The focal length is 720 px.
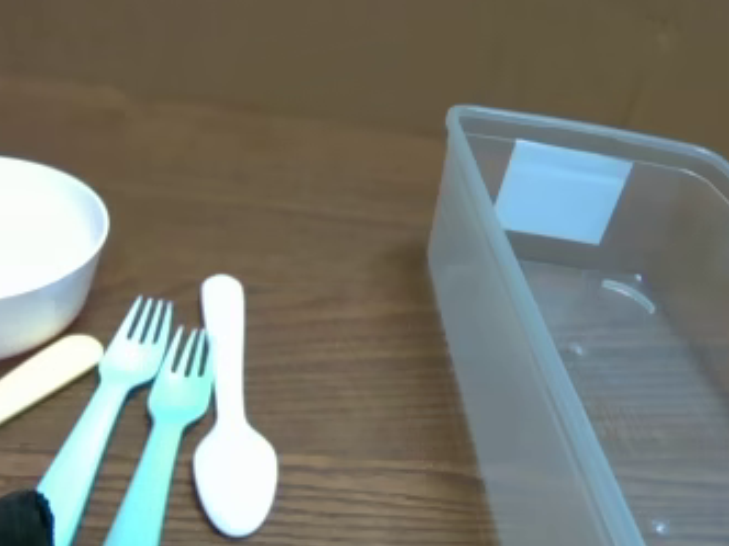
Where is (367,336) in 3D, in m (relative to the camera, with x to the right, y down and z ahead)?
(0.003, 0.035, 0.389)

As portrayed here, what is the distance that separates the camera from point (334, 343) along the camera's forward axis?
1.246ft

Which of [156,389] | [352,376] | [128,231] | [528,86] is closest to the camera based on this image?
[156,389]

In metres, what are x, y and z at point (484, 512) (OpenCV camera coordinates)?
(0.052, 0.104, 0.306)

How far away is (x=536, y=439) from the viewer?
25.3 centimetres

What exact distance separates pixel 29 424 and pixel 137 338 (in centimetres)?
6.0

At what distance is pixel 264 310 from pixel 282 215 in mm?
101

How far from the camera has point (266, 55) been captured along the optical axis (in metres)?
0.577

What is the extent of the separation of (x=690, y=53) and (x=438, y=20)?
0.229 m

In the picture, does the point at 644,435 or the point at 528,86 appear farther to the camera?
the point at 528,86

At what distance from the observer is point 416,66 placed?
594 mm

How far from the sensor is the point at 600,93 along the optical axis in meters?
0.622

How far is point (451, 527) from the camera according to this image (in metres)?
0.296

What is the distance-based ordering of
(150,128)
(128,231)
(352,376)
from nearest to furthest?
(352,376) → (128,231) → (150,128)

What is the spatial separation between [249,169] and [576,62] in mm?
299

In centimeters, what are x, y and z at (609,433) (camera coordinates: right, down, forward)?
(12.6, 8.3, 35.9)

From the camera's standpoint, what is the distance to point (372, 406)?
0.346 meters

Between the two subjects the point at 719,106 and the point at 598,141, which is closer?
the point at 598,141

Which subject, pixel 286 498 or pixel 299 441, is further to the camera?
pixel 299 441

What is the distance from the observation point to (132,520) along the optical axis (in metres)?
0.264

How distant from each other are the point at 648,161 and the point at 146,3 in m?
0.382

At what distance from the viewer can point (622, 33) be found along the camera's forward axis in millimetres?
592

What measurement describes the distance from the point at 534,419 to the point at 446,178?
17.9 centimetres
